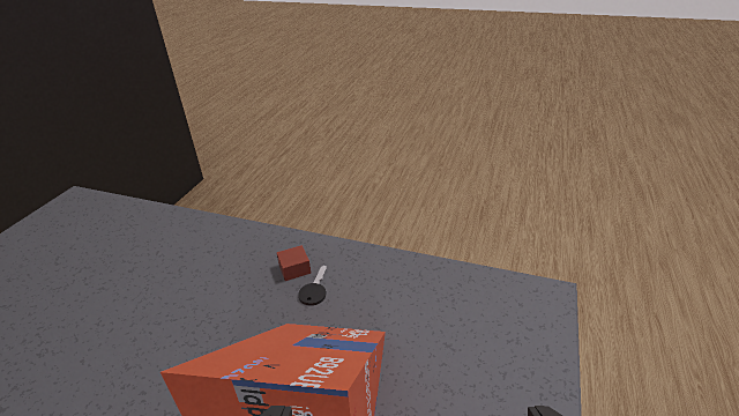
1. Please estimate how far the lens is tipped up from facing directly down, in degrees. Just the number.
54
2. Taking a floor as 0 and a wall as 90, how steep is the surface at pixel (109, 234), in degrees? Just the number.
0
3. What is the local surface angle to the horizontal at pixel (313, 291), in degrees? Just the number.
1
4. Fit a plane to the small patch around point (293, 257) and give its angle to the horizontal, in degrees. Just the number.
0
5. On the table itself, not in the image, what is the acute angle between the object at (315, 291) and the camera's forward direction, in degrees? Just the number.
3
